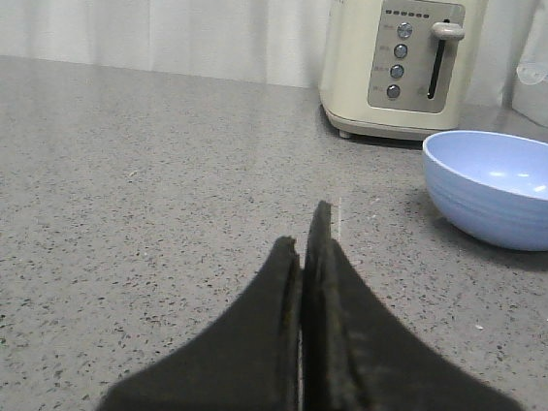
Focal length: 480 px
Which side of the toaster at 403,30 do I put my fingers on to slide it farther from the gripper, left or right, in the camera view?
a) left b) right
a
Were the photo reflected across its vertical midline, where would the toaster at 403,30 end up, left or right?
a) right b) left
b
